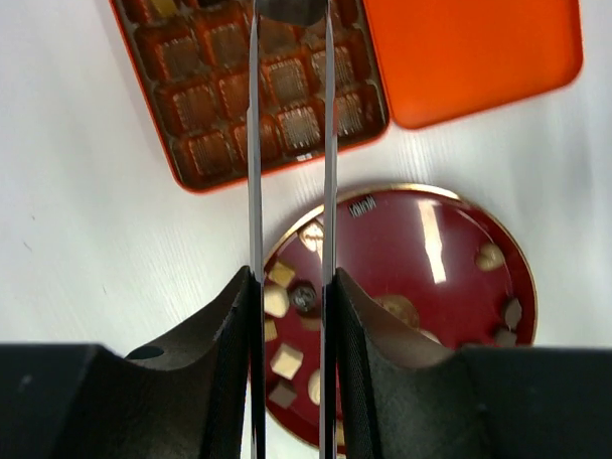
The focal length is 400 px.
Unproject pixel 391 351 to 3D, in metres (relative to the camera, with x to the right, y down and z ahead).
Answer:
(0.016, 0.023, 0.074)

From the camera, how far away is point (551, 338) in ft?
1.440

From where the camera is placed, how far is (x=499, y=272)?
16.08 inches

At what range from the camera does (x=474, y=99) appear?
37.1 centimetres

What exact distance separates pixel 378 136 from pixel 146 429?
30.7 cm

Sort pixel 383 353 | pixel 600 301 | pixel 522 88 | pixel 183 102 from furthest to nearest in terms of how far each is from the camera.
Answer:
pixel 600 301 → pixel 522 88 → pixel 183 102 → pixel 383 353

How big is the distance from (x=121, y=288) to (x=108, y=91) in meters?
0.186

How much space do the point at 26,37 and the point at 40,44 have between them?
12 mm

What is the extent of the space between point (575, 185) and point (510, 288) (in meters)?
0.122

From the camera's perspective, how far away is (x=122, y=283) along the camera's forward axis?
15.19 inches

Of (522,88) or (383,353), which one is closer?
(383,353)

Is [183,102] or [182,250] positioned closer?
[183,102]

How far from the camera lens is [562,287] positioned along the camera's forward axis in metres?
0.425

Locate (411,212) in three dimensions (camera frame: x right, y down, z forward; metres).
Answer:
(0.103, -0.016, 0.390)

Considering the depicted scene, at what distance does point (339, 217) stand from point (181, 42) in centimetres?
20.8

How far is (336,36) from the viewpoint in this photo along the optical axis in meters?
0.335

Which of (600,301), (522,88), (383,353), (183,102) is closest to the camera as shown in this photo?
(383,353)

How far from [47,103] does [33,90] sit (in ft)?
0.049

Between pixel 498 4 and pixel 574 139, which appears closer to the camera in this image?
pixel 498 4

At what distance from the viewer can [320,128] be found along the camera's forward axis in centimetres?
35.6

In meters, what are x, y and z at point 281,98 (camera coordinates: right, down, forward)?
(-0.022, -0.116, 0.348)

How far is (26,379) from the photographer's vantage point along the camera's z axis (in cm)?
3.2

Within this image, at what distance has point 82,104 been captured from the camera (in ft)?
1.134
